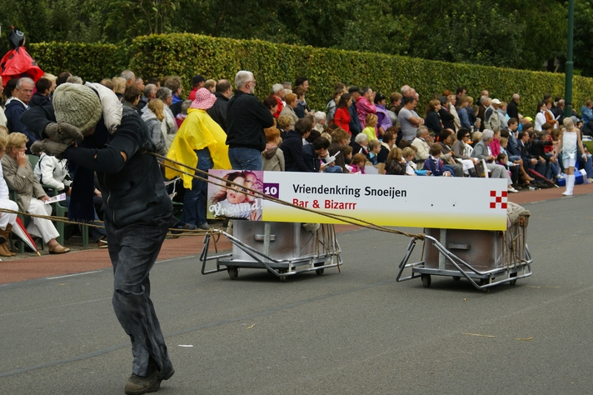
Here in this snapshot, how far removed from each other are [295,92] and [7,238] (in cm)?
948

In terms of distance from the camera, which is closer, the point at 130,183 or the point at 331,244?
the point at 130,183

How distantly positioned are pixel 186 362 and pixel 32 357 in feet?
3.92

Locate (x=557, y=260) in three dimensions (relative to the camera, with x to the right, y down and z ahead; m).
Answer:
(3.30, 0.80, 12.44)

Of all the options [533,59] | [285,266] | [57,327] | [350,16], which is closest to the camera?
[57,327]

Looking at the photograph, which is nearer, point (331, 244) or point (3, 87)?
point (331, 244)

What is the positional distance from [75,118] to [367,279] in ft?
18.4

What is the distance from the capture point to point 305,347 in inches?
296

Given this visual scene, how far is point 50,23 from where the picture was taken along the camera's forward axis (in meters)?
33.0

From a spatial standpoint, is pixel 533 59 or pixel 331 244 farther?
pixel 533 59

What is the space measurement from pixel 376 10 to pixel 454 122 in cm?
1534

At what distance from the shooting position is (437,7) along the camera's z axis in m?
44.1

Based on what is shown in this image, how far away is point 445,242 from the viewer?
1025 cm

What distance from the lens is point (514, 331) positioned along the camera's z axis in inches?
319

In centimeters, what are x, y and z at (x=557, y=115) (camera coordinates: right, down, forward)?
(901, -283, 3397)

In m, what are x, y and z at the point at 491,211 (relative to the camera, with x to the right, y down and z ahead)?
(1.98, 0.14, 9.98)

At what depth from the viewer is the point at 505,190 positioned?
10.0 m

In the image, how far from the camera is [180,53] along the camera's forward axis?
1989 centimetres

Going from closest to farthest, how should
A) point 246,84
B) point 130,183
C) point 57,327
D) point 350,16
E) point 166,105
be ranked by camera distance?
point 130,183 < point 57,327 < point 246,84 < point 166,105 < point 350,16

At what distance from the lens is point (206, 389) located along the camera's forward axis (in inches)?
250

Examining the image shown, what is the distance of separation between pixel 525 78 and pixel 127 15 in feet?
57.1

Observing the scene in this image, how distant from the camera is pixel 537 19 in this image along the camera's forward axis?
44.5 meters

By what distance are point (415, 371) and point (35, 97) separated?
8.77 metres
